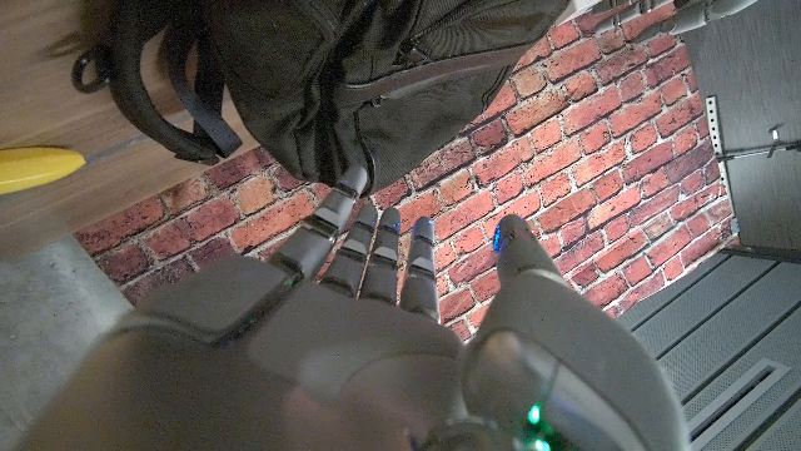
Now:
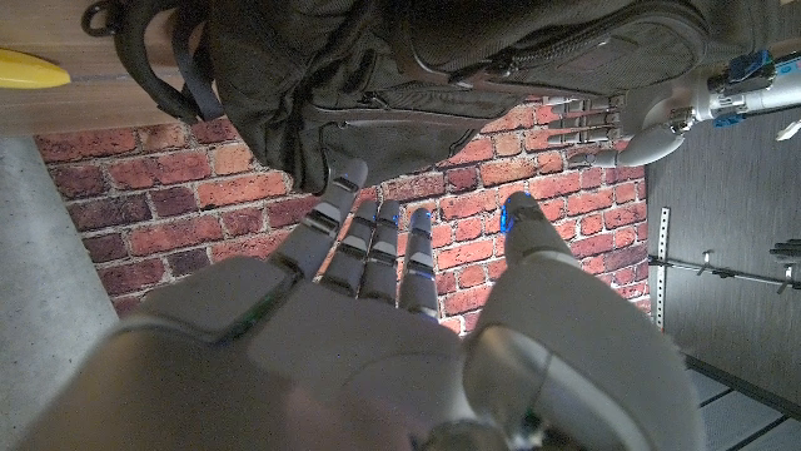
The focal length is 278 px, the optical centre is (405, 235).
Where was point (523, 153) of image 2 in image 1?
[549, 85]
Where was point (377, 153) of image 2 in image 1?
[413, 127]
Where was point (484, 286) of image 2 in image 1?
[542, 240]
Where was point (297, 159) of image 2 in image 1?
[335, 160]
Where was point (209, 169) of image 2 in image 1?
[237, 212]
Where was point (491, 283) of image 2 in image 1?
[548, 237]
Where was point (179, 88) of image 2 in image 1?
[191, 129]
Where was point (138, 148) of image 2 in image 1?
[166, 214]
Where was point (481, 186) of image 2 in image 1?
[512, 137]
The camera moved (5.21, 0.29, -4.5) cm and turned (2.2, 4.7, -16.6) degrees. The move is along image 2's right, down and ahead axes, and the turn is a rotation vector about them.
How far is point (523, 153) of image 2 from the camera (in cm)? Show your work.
Match in image 1: (549, 85)
Lens distortion: small, but non-square pixels can throw off triangulation
Estimated depth ≈ 83.1 cm
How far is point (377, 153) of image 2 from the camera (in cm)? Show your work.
Match in image 1: (413, 127)
Lens distortion: small, but non-square pixels can throw off triangulation
Estimated depth ≈ 38.0 cm
